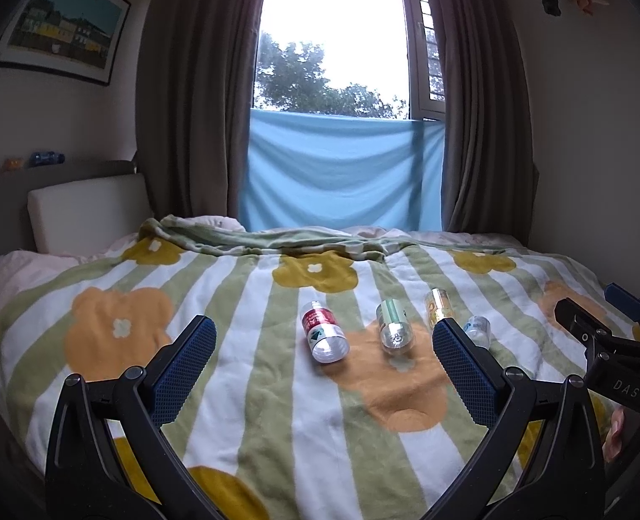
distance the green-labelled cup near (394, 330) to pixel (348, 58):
1252 millimeters.
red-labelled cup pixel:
(324, 338)
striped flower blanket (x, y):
(242, 386)
